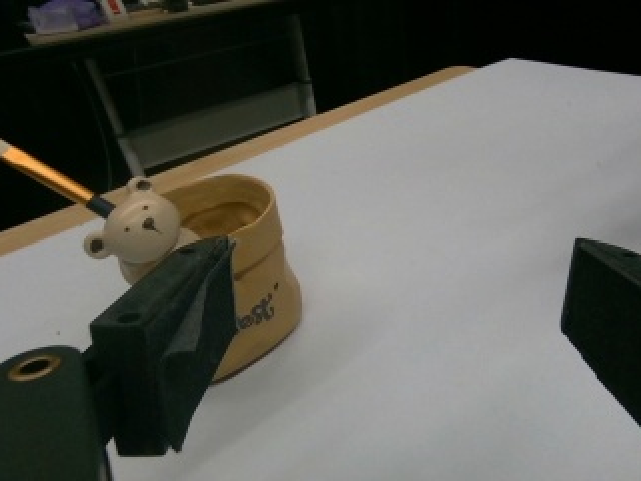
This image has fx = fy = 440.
The distance between the lens and the tan cup at (243, 271) is 8 inches.
Between the orange brush at (37, 171) and the spot at pixel (43, 453), the one closer to the camera is the spot at pixel (43, 453).
The spot at pixel (423, 265) is more remote from the camera than the spot at pixel (205, 267) by 7 inches.
The image puts the spot at pixel (383, 275) at a depth of 11 inches.
From where the picture was taken, the spot at pixel (257, 233) is about 8 inches away.
The spot at pixel (349, 187) is at a depth of 15 inches.
The spot at pixel (265, 27) is at a depth of 67 inches.
